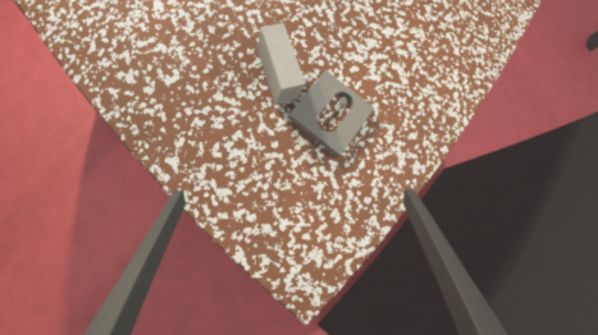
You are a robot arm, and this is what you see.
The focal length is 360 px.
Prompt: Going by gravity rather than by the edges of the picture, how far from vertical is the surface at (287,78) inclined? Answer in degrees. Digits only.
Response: 89

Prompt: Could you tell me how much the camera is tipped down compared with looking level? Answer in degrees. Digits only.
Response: 75

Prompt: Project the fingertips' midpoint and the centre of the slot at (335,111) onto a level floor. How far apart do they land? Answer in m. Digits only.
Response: 0.15

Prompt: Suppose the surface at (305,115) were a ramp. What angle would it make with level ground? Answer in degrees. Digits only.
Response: 1

